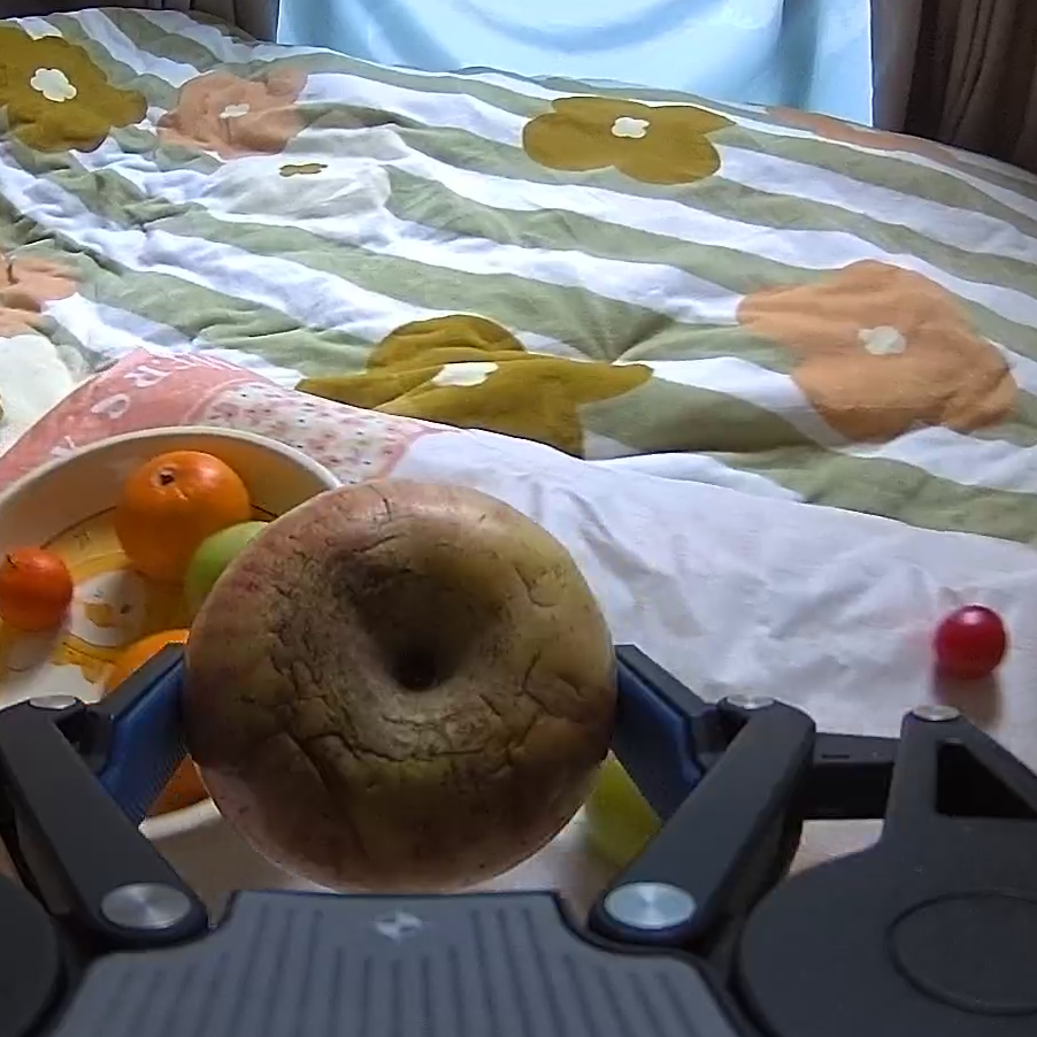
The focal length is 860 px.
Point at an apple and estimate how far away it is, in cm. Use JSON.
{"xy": [400, 663], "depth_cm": 11.1}
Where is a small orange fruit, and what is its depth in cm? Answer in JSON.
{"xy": [184, 498], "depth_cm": 33.5}
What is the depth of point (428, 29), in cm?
149.0
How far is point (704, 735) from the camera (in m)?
0.095
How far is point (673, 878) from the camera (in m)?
0.060
